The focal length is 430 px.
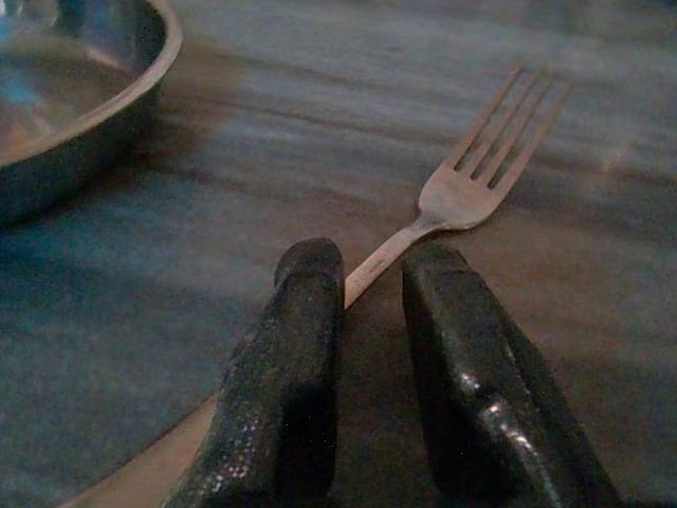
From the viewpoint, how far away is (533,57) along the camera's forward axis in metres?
0.20

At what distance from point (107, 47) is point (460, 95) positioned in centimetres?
13.7

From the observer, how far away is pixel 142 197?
13.1 centimetres

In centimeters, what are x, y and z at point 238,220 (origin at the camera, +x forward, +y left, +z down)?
(12.8, 3.0, -0.9)

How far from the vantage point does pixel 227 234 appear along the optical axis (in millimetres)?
123

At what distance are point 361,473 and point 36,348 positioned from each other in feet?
0.25

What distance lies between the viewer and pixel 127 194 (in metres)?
0.13

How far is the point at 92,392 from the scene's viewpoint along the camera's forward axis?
91 mm

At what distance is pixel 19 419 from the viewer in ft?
0.28

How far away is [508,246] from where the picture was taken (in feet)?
0.42

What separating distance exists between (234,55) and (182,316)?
13.1 cm

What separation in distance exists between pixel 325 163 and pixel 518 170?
66mm

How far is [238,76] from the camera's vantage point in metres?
0.17

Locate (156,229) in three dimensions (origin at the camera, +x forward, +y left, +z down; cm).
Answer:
(12.6, 5.4, -0.6)

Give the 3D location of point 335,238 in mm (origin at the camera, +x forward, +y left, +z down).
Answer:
(124, 1, -3)

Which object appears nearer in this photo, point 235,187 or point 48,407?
point 48,407

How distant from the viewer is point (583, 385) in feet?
0.33

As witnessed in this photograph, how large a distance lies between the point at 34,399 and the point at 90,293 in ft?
0.09

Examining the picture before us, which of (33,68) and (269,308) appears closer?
(269,308)

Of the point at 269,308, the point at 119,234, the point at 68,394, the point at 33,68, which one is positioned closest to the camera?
the point at 269,308

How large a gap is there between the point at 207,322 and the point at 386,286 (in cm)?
4.6

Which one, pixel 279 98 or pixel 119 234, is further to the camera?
pixel 279 98

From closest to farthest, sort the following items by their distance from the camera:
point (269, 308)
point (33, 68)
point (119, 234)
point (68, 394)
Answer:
point (269, 308), point (68, 394), point (119, 234), point (33, 68)
